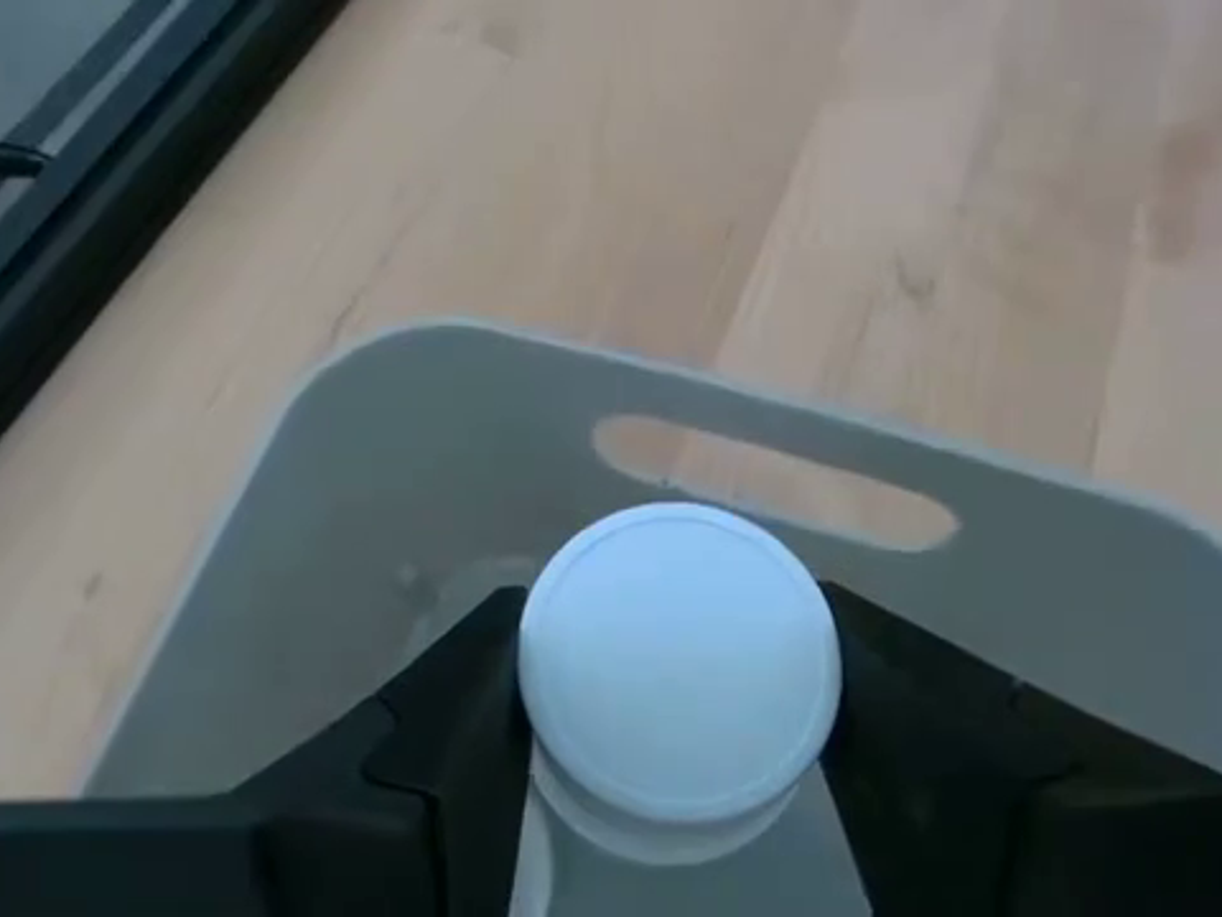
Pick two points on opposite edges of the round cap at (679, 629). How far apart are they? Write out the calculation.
Actual span ≈ 3.4 cm
Opposite edges: (679, 505), (679, 821)
Apparent span = 821 − 505 = 316 px
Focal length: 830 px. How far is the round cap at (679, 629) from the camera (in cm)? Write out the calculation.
Depth = focal length × actual span / apparent span = 830 × 3.4 / 316 = 8.9 cm
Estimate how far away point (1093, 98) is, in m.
0.239
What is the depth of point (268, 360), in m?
0.209
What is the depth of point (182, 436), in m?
0.199
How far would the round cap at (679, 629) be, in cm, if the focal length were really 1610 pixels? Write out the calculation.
Depth = focal length × actual span / apparent span = 1610 × 3.4 / 316 = 17.3 cm
